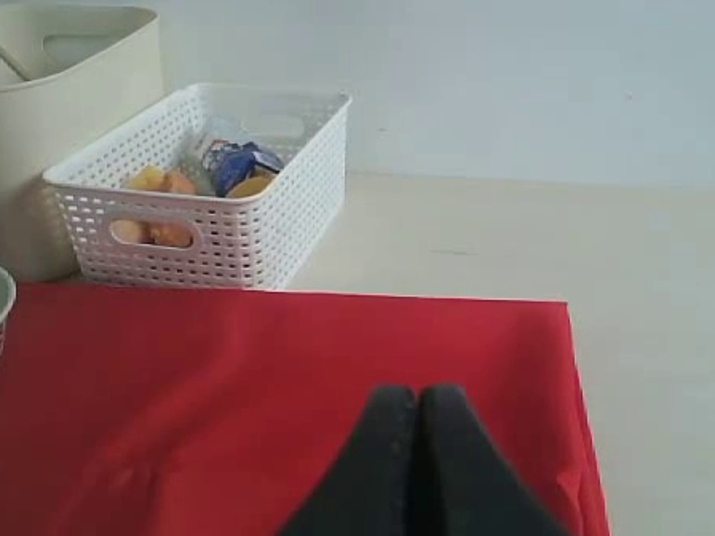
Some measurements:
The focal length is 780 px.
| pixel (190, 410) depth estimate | 42.6 cm. |
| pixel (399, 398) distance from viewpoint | 11.1 cm. |
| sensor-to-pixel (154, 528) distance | 36.2 cm. |
